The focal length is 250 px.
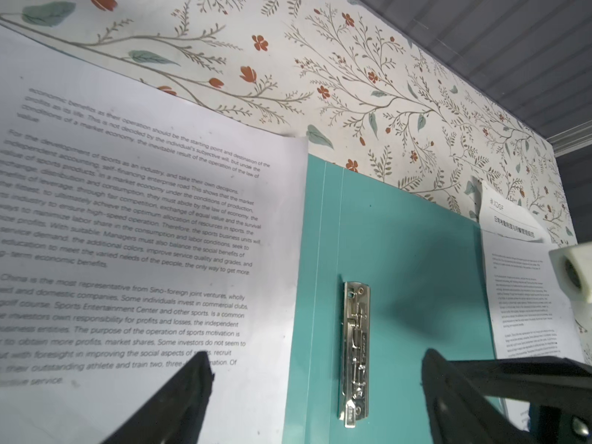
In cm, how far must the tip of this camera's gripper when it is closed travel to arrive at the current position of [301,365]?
9.6

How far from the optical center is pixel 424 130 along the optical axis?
1.051 feet

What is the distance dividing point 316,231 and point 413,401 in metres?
0.17

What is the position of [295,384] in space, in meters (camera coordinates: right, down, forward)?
(0.001, 0.106, 0.174)

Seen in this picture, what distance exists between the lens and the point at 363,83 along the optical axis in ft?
0.94

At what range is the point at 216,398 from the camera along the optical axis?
15.3 cm

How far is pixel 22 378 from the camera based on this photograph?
0.12 meters

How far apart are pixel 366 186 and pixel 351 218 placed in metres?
0.04

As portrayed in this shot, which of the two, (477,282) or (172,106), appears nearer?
(172,106)

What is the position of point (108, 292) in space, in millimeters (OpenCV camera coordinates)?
(-102, 36, 145)

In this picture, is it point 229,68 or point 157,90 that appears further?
point 229,68

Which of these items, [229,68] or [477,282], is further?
[477,282]

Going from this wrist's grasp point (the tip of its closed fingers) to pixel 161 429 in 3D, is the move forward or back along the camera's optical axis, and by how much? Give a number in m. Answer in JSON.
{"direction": "back", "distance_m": 0.025}

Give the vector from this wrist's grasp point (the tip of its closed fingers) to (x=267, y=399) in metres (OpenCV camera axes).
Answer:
(-0.025, 0.057, 0.070)

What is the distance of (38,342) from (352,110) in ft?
0.93

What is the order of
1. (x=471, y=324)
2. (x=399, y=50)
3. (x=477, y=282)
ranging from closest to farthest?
(x=471, y=324)
(x=477, y=282)
(x=399, y=50)

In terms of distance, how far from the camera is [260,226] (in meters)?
0.19

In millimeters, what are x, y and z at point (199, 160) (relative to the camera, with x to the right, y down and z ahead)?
(-67, -41, 183)

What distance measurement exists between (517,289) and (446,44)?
1.265 ft

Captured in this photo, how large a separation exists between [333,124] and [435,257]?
17.6 cm

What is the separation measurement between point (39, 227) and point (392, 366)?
25.5cm

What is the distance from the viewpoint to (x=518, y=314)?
1.039 feet

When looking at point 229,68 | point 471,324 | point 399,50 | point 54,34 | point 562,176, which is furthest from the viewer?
point 562,176

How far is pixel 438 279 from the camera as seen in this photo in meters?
0.26

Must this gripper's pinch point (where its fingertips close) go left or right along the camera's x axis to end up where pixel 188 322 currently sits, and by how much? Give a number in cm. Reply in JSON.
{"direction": "left", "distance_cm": 7.1}

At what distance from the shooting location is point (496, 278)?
312mm

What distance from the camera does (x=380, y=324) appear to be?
0.706 ft
